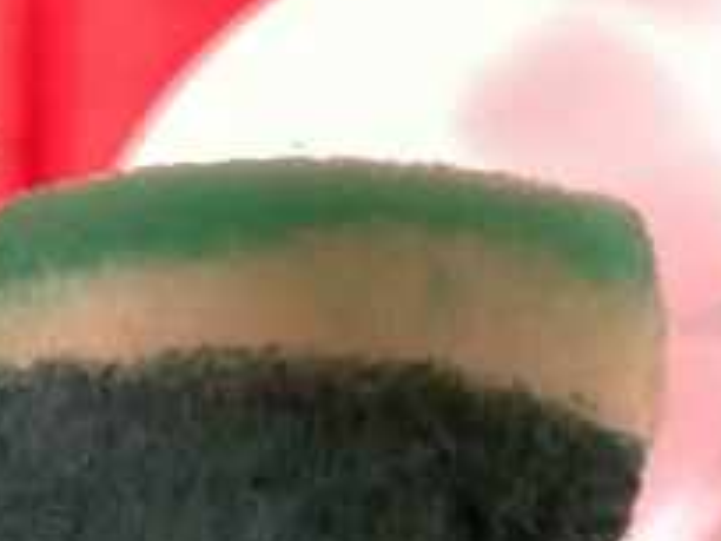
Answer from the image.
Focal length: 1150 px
Which is farther out, point (33, 175) or point (662, 231)?
(1) point (33, 175)
(2) point (662, 231)
2
Which lies at the greater depth: point (213, 206) or point (712, 461)?
(1) point (213, 206)
(2) point (712, 461)
2
how far is it point (662, 231) to point (712, 461)
(1) 13 cm
(2) 28 cm
(3) 6 cm
(4) 3 cm
3
Please tell me the depth of point (372, 86) as seen from the camera.
(1) 14 cm
(2) 23 cm
2
What is the distance between the camera and point (15, 164)?
(1) 31 cm
(2) 46 cm
(3) 21 cm
3
What's the distance from my viewpoint to point (443, 26)?
(1) 14 cm
(2) 23 cm
(3) 9 cm
(4) 6 cm
2
